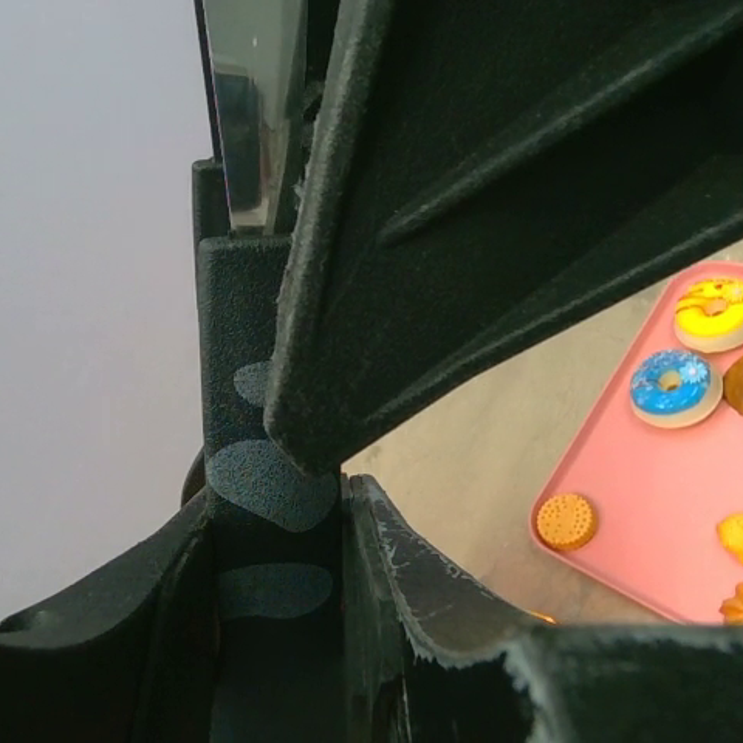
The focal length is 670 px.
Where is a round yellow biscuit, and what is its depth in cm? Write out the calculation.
Pixel: (564, 519)
Edge pixels: (536, 521), (596, 521)
Span in pixels = 596 - 536 = 60 px
Actual span ~ 4.9 cm
Distance from the camera = focal length * actual span / span in pixels = 670 * 4.9 / 60 = 54.7 cm
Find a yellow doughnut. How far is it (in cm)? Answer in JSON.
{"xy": [719, 308], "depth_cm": 54.9}
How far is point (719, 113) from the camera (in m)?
0.086
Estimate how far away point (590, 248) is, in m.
0.091
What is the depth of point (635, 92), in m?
0.076
